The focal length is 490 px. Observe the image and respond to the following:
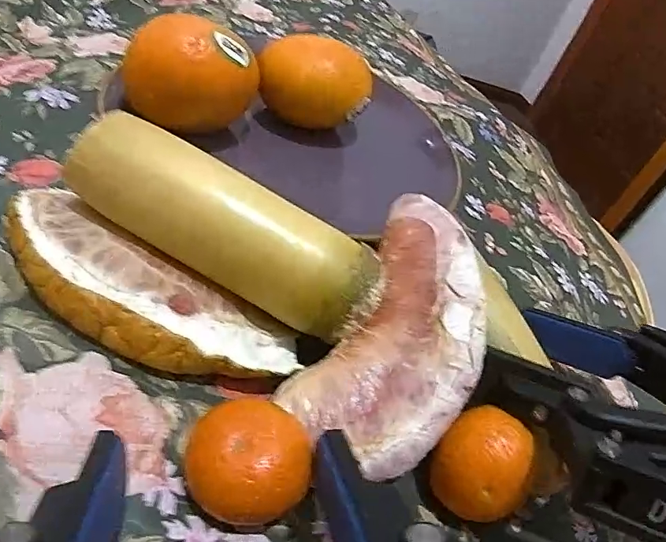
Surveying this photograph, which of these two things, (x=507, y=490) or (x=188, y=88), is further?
(x=188, y=88)

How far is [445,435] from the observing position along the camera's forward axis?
0.464 feet

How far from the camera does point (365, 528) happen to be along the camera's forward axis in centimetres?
8.0

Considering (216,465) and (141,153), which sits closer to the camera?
(216,465)

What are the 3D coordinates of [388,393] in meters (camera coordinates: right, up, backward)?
(0.017, -0.034, -0.135)

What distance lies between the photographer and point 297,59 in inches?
9.19

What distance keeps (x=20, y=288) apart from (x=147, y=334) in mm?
51

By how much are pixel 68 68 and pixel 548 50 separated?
94.10 inches

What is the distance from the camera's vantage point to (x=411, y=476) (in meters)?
0.145

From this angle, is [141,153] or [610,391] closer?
[141,153]

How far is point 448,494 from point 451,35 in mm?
2071

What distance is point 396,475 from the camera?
0.129 metres

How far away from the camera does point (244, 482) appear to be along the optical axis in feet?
0.344

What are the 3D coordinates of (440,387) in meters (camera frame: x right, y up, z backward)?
(0.032, -0.032, -0.134)

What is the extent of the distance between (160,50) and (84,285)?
120 mm

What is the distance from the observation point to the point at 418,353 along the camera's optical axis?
138 millimetres

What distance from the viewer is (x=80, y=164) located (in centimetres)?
14.1

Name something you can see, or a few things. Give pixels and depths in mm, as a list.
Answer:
- pomelo wedge (403, 356): 139 mm
- pomelo peel (128, 301): 131 mm
